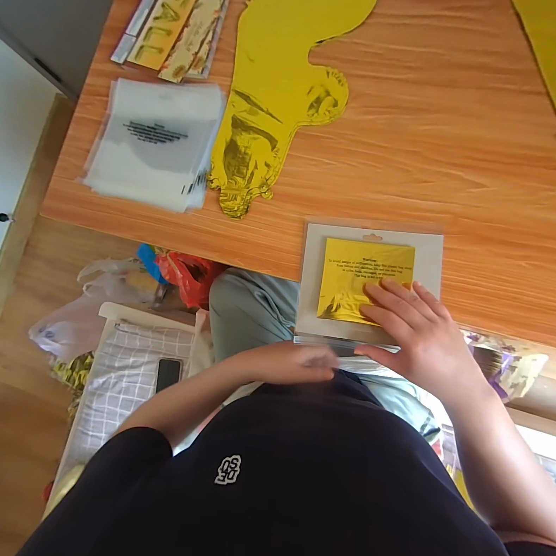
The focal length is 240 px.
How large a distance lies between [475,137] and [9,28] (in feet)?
5.455

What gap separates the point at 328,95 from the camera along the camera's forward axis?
1.240ft

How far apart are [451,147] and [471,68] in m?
0.128

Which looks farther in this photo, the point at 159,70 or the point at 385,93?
the point at 159,70

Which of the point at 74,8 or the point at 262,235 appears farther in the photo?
the point at 74,8

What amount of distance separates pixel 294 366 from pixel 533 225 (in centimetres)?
38.8

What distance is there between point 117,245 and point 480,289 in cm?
166.0

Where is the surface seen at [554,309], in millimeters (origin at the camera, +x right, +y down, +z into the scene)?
(362, 41, 312)

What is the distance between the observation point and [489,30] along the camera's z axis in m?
0.358

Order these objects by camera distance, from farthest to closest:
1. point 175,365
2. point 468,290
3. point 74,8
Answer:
1. point 74,8
2. point 175,365
3. point 468,290

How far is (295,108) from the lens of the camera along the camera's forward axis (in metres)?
0.388

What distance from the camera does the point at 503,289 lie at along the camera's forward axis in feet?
1.051

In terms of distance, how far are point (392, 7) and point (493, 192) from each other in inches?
13.28

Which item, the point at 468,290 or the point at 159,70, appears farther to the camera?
the point at 159,70

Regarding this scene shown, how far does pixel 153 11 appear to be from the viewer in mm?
432

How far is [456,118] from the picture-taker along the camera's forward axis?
0.355 metres

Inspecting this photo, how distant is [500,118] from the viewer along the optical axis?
0.346 meters

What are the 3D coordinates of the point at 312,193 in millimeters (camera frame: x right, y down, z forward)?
(53, -132, 370)

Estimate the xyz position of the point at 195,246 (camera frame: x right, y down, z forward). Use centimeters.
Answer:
(-13.2, -5.1, 38.3)

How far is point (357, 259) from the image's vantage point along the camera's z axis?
0.344m

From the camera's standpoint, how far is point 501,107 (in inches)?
13.66

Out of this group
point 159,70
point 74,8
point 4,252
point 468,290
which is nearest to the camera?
point 468,290

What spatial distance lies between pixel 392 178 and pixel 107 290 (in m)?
1.168
